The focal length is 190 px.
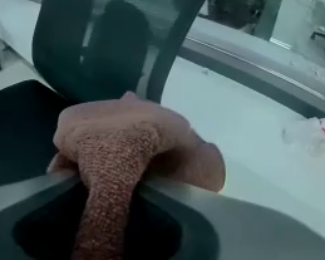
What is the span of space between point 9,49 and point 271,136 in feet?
6.17

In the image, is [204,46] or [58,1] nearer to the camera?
[58,1]

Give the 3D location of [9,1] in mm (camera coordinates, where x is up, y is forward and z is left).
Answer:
(1000, 962, 1223)

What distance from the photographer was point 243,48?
27.85 inches

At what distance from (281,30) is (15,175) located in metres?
1.04

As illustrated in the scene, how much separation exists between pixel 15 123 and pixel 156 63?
1.291 feet

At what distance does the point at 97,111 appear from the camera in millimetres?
112

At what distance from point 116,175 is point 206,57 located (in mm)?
649

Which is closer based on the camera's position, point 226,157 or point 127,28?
point 127,28

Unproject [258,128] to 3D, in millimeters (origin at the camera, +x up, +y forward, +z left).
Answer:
(-6, 579, -286)

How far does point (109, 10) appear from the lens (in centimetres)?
35.6

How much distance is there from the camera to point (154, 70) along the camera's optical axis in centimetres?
36.7

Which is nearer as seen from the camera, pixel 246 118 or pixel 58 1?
pixel 58 1

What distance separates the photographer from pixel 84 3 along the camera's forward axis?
0.37 meters

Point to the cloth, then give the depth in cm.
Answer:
(132, 131), 9.9 cm

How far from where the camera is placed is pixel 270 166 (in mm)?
529

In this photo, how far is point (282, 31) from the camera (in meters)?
0.71

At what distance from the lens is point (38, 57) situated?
0.47m
